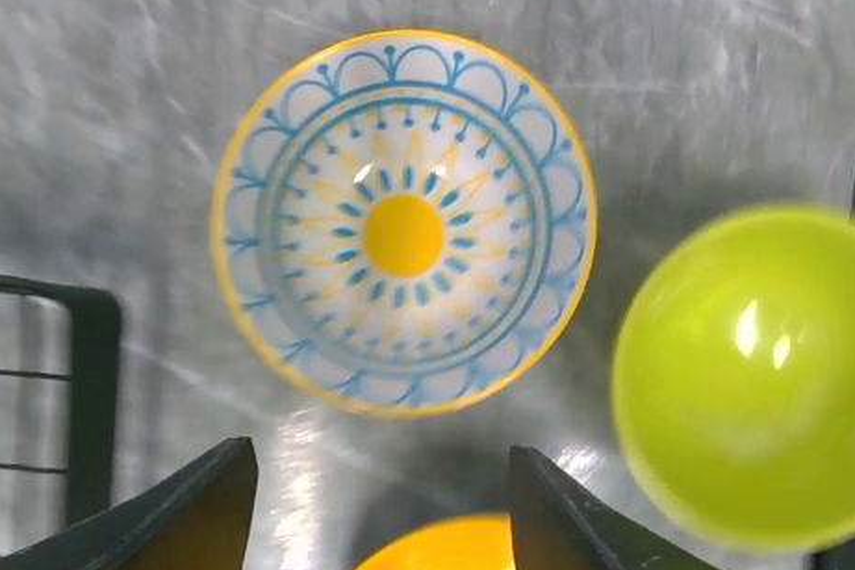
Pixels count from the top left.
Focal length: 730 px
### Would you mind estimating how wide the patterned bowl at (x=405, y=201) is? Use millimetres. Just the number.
123

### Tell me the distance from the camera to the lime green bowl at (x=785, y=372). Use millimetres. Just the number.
267

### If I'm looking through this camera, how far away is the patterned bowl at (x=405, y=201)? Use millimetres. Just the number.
277

